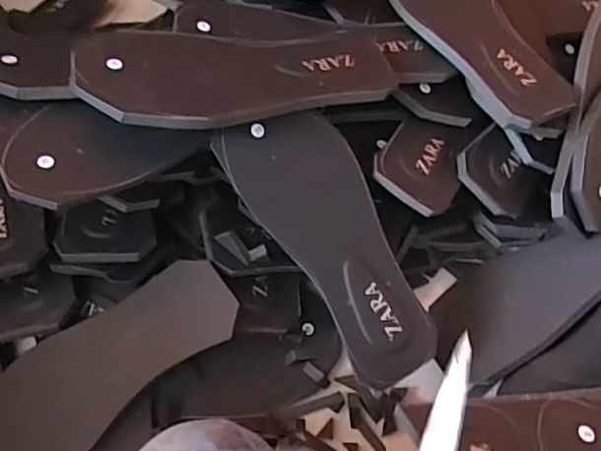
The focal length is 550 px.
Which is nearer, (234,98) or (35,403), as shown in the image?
(234,98)

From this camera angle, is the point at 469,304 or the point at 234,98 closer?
the point at 234,98

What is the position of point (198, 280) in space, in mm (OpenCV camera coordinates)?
(-84, 45, 457)

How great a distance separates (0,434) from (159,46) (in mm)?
349

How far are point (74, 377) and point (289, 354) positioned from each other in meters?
0.182

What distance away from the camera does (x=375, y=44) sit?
1.623 ft

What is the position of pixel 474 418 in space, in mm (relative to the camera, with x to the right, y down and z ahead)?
(116, 130, 369)

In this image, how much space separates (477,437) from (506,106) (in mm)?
277

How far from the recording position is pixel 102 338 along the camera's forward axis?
468 millimetres

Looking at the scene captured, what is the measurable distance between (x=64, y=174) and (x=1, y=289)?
159 mm

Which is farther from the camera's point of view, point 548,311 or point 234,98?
point 548,311

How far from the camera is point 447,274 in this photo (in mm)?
543

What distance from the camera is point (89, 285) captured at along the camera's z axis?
0.497 metres

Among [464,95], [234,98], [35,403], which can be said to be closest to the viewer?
[234,98]

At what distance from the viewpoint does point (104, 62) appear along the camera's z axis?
0.413 metres

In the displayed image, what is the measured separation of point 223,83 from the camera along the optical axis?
43.2cm

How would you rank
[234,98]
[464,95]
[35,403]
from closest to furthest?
[234,98]
[35,403]
[464,95]

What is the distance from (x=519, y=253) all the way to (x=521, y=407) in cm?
18.7

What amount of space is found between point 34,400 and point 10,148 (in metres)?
0.216

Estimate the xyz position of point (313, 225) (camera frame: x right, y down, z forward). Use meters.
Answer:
(0.011, 0.000, 0.448)

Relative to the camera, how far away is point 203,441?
35.8 centimetres

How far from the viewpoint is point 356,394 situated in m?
0.493

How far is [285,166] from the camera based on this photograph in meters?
0.451
